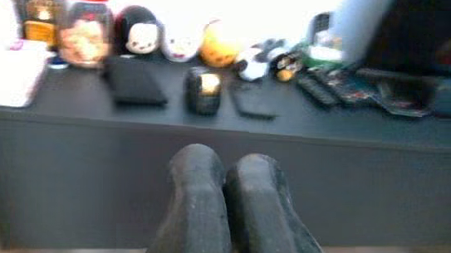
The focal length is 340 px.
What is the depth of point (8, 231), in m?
0.682
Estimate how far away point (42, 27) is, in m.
0.722
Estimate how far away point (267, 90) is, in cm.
81.3
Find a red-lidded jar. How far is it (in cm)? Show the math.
Location: (84, 20)
Edge pixels: (56, 21), (111, 22)
Span in pixels = √((111 - 56)² + (22 - 21)²) = 55 px
Actual span ≈ 11.1 cm
Depth = focal length · actual span / span in pixels = 340 · 11.1 / 55 = 68.6 cm
